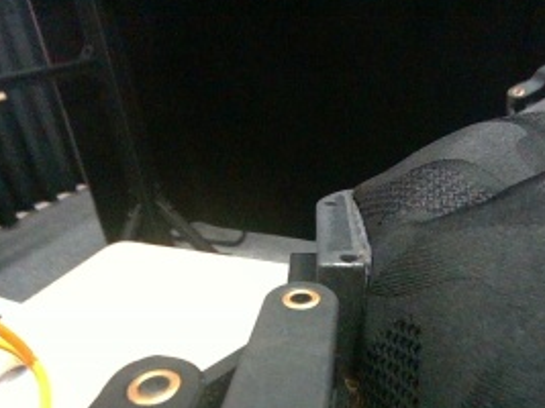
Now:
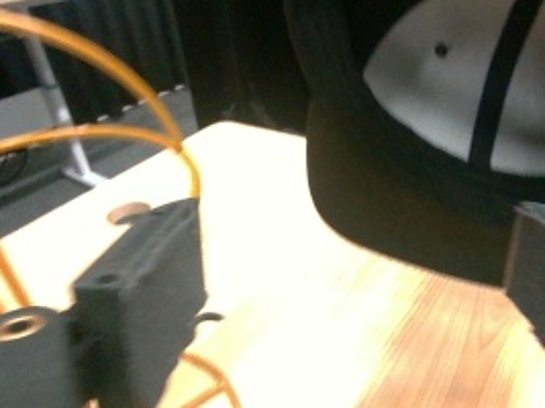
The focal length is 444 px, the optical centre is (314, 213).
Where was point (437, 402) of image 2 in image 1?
out of view
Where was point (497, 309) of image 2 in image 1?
out of view
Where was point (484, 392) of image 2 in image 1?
out of view
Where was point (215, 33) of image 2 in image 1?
[114, 138]
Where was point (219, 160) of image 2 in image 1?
[115, 288]
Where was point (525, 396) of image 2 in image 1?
out of view
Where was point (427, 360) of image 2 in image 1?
out of view
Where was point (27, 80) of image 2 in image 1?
out of view
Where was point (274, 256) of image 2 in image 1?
hidden
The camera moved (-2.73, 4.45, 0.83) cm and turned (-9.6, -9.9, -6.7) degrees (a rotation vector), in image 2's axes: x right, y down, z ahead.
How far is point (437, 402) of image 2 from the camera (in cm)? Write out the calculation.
In image 1: out of view, so can't triangulate
Estimated depth ≈ 28.9 cm
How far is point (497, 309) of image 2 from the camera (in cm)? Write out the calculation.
In image 1: out of view, so can't triangulate
Estimated depth ≈ 35.2 cm
